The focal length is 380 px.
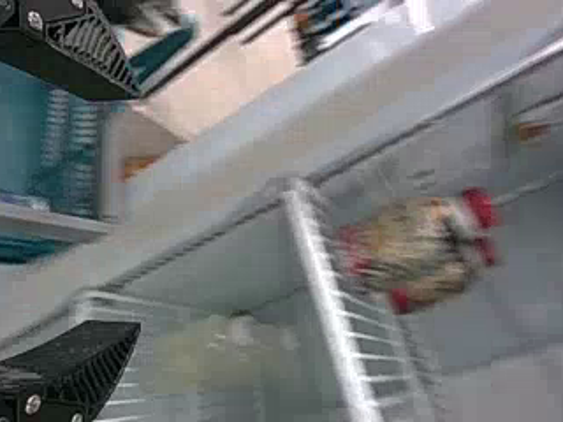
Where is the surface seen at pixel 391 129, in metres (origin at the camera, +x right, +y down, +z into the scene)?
(0.095, -0.071, 0.332)

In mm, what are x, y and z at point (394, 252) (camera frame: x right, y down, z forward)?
(91, 33, 307)

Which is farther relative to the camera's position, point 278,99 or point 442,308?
point 442,308

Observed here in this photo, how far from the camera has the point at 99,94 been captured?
0.501 ft

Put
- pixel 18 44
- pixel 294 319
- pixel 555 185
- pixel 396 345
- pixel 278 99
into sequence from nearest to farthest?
pixel 18 44 < pixel 278 99 < pixel 396 345 < pixel 555 185 < pixel 294 319

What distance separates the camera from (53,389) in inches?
4.18

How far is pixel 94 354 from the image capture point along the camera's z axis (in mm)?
129

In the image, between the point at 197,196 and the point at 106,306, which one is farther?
the point at 106,306

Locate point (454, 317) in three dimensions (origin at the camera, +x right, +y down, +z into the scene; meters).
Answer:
(0.251, 0.154, 0.555)

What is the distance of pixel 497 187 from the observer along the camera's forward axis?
49.9 cm

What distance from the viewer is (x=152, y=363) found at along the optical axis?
438 mm

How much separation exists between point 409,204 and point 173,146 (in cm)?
110.2

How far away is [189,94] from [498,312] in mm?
1358

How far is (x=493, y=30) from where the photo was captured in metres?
0.273

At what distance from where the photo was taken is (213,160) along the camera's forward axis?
32.3 cm

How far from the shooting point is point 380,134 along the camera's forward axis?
0.335 m

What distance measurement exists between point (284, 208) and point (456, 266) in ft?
0.661

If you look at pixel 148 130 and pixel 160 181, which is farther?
pixel 148 130

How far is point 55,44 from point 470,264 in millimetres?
425

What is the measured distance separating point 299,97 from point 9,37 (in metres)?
0.216

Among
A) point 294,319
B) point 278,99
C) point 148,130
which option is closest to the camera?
point 278,99

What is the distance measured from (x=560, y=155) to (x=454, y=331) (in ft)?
0.889

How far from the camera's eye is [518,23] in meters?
0.272
